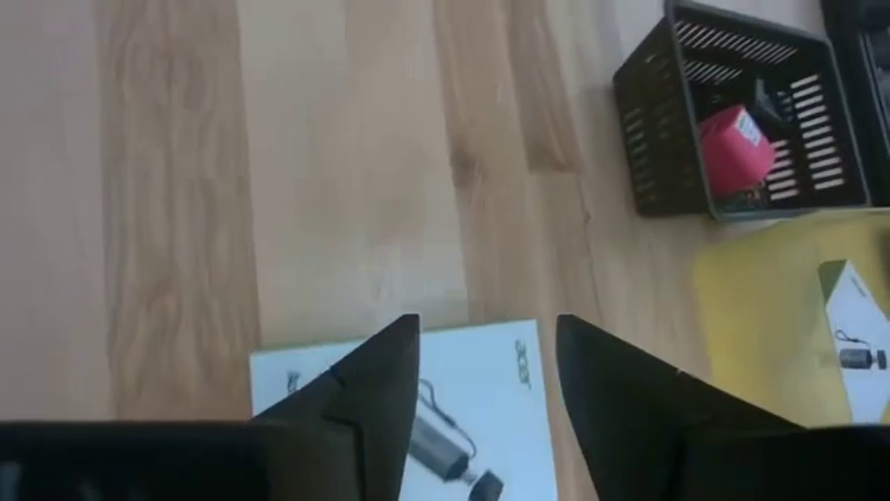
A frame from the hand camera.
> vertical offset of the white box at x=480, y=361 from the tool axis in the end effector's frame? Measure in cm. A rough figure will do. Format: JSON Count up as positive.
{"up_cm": -5}
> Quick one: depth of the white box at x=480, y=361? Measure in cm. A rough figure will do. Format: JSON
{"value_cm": 18}
